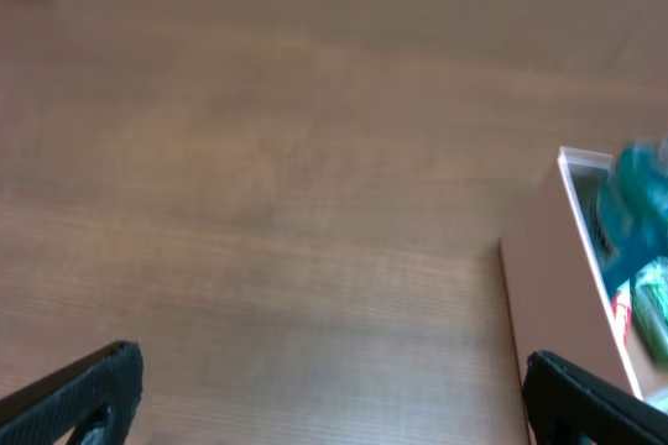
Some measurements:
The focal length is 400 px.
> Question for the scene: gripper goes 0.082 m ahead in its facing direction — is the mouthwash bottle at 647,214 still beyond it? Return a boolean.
True
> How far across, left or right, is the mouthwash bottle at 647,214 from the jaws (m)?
About 0.175 m right.
